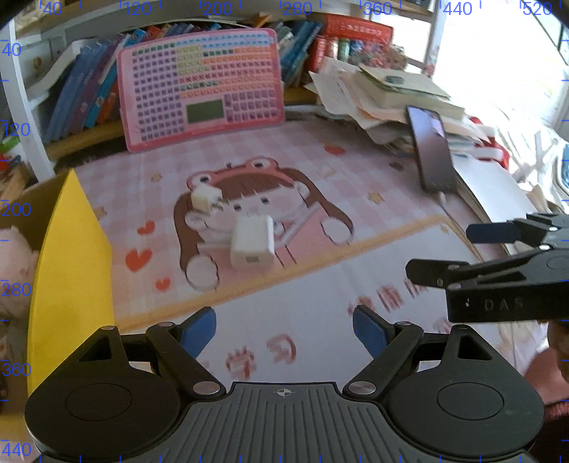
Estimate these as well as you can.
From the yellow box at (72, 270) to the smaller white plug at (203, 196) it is 18.0 centimetres.
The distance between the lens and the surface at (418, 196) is 37.2 centimetres.
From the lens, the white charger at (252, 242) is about 25.5 centimetres away.
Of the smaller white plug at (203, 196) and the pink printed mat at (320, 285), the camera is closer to the pink printed mat.
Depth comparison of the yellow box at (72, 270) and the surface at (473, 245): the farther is the surface at (473, 245).
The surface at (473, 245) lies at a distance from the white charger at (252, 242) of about 30.4 centimetres.
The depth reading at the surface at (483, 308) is 9.4 centimetres.
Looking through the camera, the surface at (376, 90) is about 39.8 centimetres away.
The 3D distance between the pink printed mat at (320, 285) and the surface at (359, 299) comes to 4.1 centimetres.
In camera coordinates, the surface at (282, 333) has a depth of 22.4 centimetres.
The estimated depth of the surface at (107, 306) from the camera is 21.0 centimetres.
